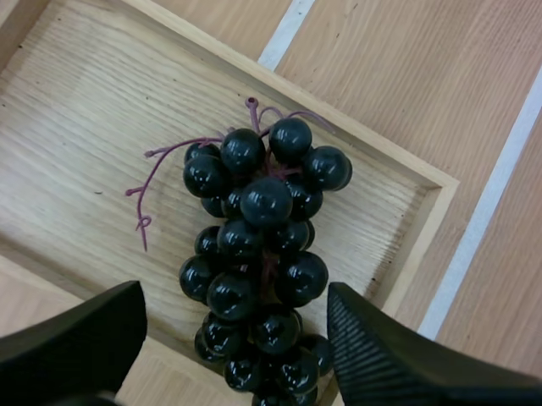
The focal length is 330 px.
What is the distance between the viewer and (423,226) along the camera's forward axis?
0.587ft

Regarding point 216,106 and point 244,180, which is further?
point 216,106

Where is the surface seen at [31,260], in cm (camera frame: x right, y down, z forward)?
(-12.8, 3.0, 17.3)

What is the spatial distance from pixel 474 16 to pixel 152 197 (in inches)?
9.21

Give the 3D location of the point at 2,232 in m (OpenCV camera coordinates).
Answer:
(-0.146, 0.015, 0.177)

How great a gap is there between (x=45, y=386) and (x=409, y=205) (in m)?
0.183

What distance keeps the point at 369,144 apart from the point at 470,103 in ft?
0.282

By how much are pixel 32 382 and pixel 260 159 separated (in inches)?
4.38

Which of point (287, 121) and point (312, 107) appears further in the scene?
point (312, 107)

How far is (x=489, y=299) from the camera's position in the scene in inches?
7.95

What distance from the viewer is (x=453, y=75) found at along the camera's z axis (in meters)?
0.210

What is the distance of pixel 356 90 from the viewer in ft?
0.671

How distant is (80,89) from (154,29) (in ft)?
0.177

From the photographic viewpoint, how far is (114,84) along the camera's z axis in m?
0.186

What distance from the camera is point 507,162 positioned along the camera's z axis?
20.8 cm

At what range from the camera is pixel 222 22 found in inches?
7.93

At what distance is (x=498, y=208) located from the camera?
0.676 ft

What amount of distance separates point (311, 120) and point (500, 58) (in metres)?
0.137

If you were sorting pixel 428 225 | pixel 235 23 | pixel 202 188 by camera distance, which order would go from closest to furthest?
pixel 202 188, pixel 428 225, pixel 235 23

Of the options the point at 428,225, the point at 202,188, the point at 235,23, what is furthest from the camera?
the point at 235,23

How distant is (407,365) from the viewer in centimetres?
6.1

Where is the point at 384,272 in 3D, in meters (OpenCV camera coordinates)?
(0.064, 0.039, 0.190)

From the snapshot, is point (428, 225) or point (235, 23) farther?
point (235, 23)
